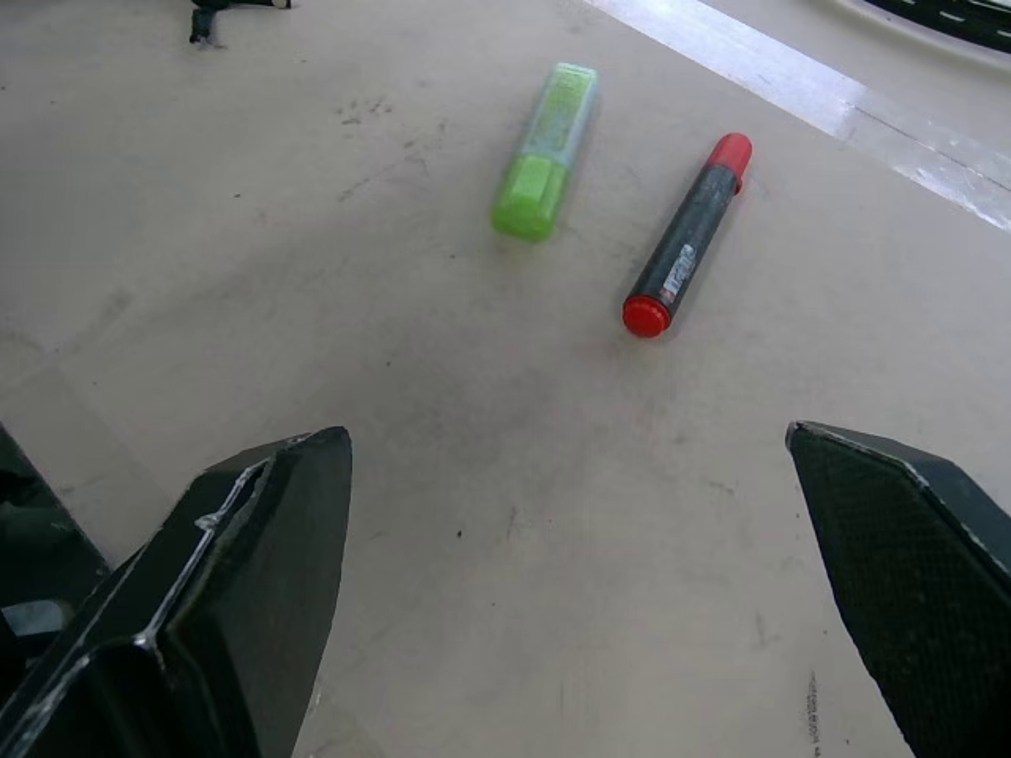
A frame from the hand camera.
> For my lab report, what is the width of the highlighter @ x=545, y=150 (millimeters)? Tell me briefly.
22 mm or so.
